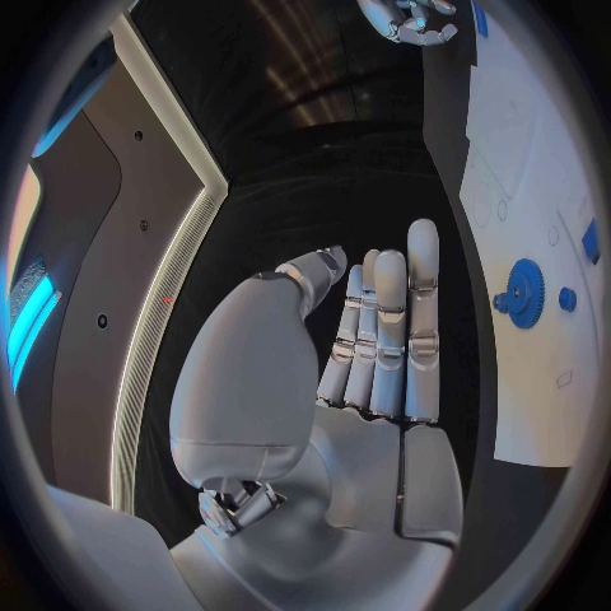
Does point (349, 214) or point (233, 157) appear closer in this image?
point (349, 214)

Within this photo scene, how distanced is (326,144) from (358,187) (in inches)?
19.00

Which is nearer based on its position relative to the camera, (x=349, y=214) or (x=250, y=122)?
(x=349, y=214)

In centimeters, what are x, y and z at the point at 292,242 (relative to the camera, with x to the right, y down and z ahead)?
(-7.7, -26.3, 86.7)

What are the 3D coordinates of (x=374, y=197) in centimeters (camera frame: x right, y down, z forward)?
(32.9, -42.0, 73.9)

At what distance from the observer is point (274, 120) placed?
98.7 cm

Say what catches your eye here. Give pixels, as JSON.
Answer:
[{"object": "gear", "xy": [525, 293]}]

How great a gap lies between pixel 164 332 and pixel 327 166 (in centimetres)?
167.0

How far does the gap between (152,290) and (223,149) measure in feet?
4.047

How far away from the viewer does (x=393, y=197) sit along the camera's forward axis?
696 millimetres

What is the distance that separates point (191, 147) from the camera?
4.050 feet

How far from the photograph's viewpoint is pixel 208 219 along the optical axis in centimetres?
143.5

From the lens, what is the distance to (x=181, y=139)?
1133 mm

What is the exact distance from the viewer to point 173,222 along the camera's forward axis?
1.249 m

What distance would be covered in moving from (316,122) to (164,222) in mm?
1430

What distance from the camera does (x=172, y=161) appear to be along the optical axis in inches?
44.62

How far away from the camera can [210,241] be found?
1.290m

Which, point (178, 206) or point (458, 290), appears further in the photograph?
point (178, 206)
